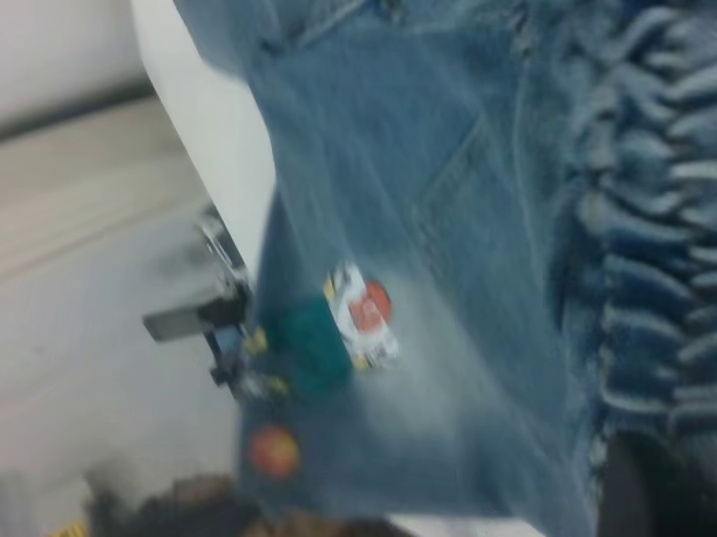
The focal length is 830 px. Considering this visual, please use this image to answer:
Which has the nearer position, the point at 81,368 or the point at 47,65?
the point at 47,65

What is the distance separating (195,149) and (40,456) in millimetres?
2723

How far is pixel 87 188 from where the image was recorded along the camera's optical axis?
1.07 m

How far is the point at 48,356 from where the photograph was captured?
286.1 centimetres

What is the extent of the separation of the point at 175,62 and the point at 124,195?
35.9cm

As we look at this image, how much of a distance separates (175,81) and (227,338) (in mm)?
1971

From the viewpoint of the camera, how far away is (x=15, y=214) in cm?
104.2

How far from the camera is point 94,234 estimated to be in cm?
110.7

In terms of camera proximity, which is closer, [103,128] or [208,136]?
[208,136]

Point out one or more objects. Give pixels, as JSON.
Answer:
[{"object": "ruched band", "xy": [697, 203]}]

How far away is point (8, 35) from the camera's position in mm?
870

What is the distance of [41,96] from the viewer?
1.03 m

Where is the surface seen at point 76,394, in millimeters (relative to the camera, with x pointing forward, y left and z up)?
(3325, 1114, -500)

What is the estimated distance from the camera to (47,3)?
0.85 metres

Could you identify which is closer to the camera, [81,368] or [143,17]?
[143,17]

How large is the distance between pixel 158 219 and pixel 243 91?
625 millimetres

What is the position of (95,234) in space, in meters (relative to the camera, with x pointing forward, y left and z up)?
(1.107, 0.346, 0.045)

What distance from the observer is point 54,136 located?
3.524 feet
